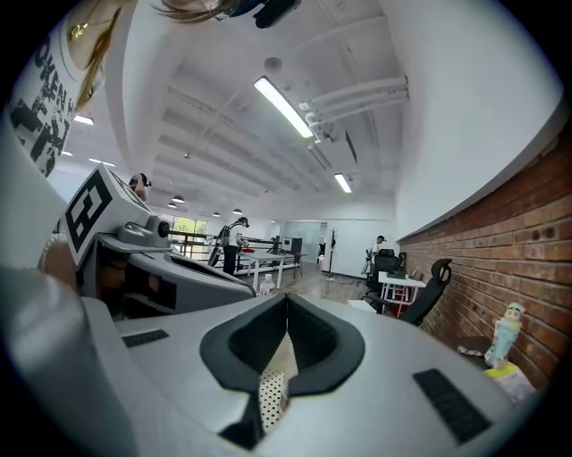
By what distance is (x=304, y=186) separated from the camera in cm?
586.0

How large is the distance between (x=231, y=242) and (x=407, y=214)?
135.19 inches

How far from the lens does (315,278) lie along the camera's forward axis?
427.1cm

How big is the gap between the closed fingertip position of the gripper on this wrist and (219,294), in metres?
0.048

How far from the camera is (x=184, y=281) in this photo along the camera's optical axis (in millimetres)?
76

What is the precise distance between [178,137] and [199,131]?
2.818 feet

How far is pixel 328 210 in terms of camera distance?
5.247m

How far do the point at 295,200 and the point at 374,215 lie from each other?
134.58 inches

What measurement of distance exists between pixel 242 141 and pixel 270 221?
3464 mm

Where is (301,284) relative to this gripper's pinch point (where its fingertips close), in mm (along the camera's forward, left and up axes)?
(3405, -380, -1523)

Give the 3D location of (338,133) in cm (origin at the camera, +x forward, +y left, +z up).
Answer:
(191.8, -84.4, 157.6)

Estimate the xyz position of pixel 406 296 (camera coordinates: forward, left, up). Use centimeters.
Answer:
(121.6, -144.3, -85.5)

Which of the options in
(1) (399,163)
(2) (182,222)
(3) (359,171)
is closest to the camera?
(1) (399,163)

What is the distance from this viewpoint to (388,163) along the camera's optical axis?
2621 millimetres

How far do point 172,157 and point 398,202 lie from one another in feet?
23.741

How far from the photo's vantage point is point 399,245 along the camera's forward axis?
3409 millimetres

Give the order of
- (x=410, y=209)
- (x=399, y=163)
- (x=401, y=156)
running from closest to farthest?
(x=410, y=209)
(x=401, y=156)
(x=399, y=163)

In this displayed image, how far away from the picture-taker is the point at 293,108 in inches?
59.53

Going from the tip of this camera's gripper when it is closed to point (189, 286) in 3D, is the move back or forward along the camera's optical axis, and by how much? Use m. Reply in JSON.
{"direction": "back", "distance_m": 0.030}

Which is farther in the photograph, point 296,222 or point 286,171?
point 296,222

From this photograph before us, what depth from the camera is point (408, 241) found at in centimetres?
234.6

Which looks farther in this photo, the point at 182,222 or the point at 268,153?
the point at 182,222

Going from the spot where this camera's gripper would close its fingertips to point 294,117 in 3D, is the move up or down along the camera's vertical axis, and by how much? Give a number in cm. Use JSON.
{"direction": "up", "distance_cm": 166.7}

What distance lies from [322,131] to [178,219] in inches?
279.15

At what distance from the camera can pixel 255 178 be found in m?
5.267

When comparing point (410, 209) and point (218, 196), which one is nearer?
point (410, 209)

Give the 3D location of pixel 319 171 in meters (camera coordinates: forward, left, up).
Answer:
(4.265, -1.056, 1.856)
